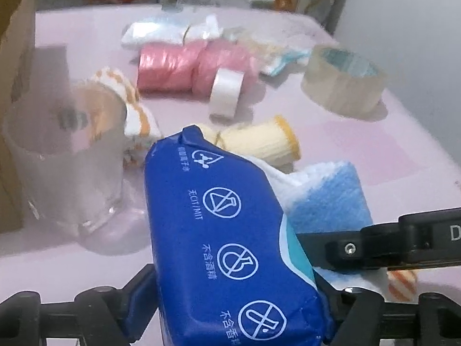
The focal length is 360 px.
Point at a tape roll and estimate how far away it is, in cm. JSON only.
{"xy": [227, 83], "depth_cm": 31.2}
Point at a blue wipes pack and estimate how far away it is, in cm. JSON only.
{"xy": [241, 299], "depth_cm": 10.2}
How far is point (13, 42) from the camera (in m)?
0.212
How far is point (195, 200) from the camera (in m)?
0.128
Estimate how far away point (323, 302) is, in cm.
10.6
